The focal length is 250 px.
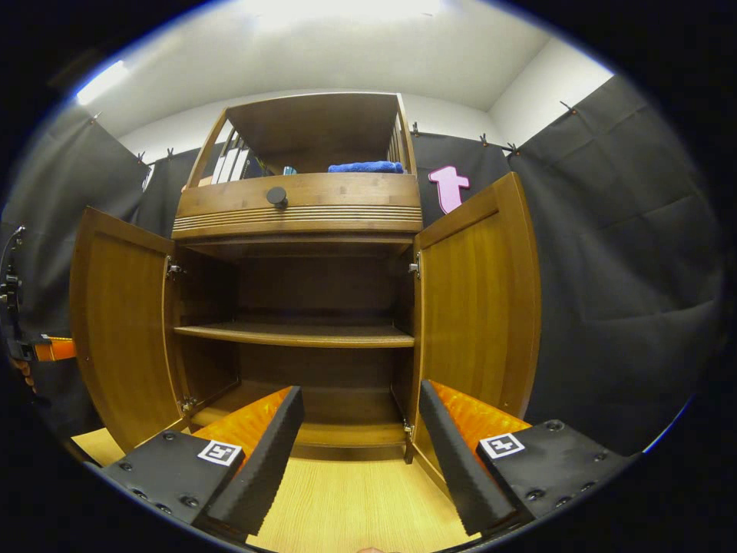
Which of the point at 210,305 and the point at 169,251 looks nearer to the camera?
the point at 169,251

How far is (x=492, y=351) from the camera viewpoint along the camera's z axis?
256 millimetres

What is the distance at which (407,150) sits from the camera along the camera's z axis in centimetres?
58.8

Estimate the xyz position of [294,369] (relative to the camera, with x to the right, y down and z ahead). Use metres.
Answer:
(-0.277, 0.401, 0.843)

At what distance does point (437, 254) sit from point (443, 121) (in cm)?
226.3

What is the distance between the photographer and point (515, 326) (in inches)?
8.65

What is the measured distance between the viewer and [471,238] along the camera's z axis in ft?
1.035

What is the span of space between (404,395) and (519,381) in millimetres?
467

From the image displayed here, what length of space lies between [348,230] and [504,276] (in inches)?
13.30

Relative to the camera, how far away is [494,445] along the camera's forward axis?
0.061m

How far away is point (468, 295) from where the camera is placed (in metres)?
0.324

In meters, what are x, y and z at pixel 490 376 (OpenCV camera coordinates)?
(0.150, 0.135, 0.249)

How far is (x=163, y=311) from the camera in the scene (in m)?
0.434

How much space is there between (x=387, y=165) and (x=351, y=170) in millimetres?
93

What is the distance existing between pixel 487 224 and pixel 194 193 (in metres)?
0.635

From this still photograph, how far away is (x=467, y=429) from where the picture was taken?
0.082 metres

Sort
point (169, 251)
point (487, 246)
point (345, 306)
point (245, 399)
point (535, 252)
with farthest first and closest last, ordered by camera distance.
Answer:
point (345, 306), point (245, 399), point (169, 251), point (487, 246), point (535, 252)

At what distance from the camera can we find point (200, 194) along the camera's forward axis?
47.6 cm

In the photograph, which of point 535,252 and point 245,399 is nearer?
point 535,252

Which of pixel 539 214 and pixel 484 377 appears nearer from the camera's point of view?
pixel 484 377

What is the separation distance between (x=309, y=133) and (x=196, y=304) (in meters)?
0.816

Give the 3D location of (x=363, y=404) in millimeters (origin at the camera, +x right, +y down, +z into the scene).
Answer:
(-11, 500, 747)

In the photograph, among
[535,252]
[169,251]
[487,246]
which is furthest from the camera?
[169,251]
